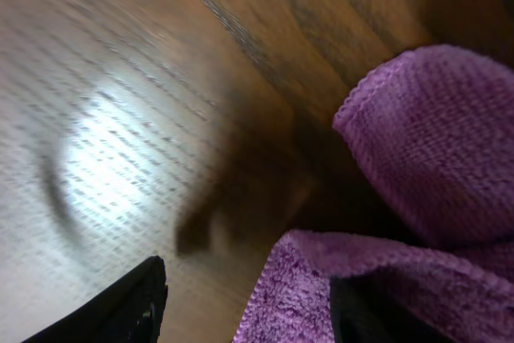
Compute the lateral displacement of the cloth located at [444, 120] from the center of the fingertips. Tell me briefly. Answer: Around 5.2 centimetres right.
How far does the arm still need to advance before the fingertips are even with the cloth located at [444, 120]? Tell me briefly. Answer: Roughly 0.7 centimetres.
